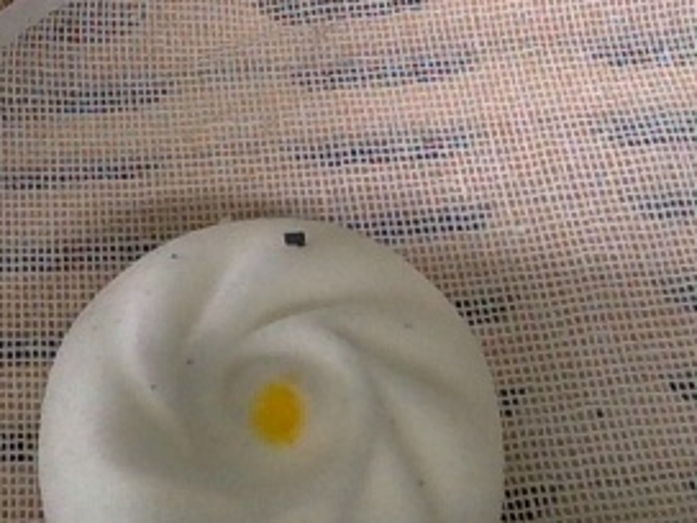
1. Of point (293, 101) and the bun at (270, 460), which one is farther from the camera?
point (293, 101)
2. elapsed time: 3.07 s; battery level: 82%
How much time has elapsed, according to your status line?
3.07 s
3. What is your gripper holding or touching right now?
No gripper can be clearly seen in this view, and nothing appears to be held.
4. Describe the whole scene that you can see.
A round white object with swirling ridges and a yellow spot at its center sits in the lower part of the view, partly cut off by the bottom edge. It has a small dark square mark near its top and a few dark specks. Behind it is a woven, mesh-like surface in beige and pinkish tones with dark, streaky patches.
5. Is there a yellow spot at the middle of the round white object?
Yes, there is.
